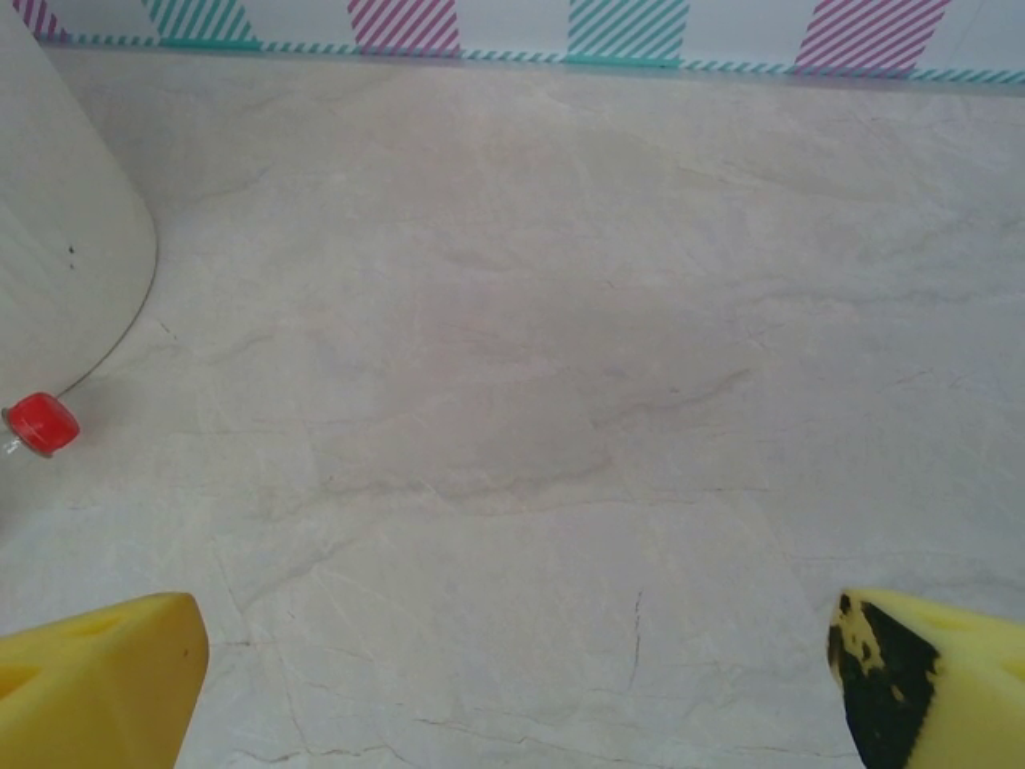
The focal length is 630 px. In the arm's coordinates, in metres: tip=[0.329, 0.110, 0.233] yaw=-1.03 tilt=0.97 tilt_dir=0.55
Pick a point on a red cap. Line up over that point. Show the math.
Red cap: pixel (44, 425)
Going straight down, the gripper lands at: (525, 700)
Error right in the image ≈ -0.239 m
Error up in the image ≈ 0.123 m
Image right, in the arm's axes = (cos(yaw), sin(yaw)) = (cos(-1.03), sin(-1.03)) = (0.515, -0.857)
Image up, in the arm's axes = (-sin(yaw), cos(yaw)) = (0.857, 0.515)
Move = error right × image right + error up × image up = -0.239 × (0.515, -0.857) + 0.123 × (0.857, 0.515) = (-0.018, 0.268) m
Target = tip + move = (0.329, 0.110) + (-0.018, 0.268) = (0.311, 0.378) m
Length of the move = √((-0.018)² + 0.268²) = 0.269 m
Lined up before the move (within 0.02 m)? 0.269 ≥ 0.02, so no
